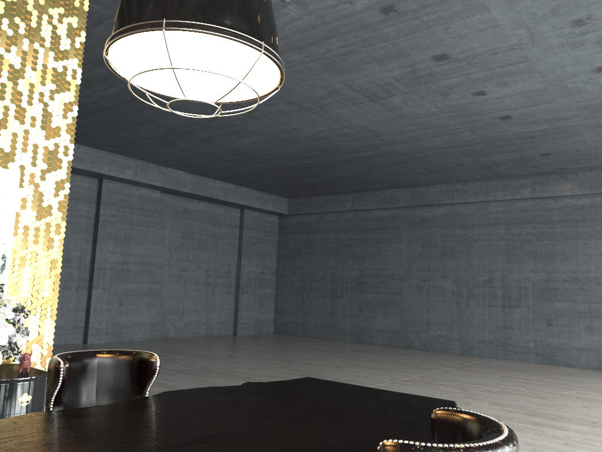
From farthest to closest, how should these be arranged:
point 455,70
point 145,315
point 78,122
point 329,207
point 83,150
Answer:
point 329,207
point 145,315
point 83,150
point 78,122
point 455,70

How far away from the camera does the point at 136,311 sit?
42.1 ft

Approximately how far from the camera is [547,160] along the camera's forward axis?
10.9 meters

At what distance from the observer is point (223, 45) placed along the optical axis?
2116 mm

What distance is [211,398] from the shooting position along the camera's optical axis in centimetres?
237

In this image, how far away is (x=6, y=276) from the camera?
14.0 ft

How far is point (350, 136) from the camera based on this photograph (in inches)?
388

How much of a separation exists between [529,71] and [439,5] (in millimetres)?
2111

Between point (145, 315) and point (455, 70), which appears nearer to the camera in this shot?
point (455, 70)

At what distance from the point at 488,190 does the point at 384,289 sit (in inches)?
153

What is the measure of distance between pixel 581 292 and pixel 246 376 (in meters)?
7.80

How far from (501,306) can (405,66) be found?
790cm

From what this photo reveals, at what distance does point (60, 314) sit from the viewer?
37.7ft

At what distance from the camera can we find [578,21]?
5.45 m

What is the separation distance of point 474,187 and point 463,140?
3666 millimetres

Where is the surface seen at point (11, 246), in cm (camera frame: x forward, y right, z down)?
(430, -239, 21)

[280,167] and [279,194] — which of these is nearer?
[280,167]

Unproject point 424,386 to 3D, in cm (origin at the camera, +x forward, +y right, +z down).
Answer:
(822, 195, 262)

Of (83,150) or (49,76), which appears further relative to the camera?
(83,150)

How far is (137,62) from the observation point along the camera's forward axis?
6.44 feet

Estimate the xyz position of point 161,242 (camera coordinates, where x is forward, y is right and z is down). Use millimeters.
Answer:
(13728, -3661, 565)

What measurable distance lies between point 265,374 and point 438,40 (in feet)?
19.2

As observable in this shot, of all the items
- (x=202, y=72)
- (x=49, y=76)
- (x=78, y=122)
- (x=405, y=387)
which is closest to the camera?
(x=202, y=72)
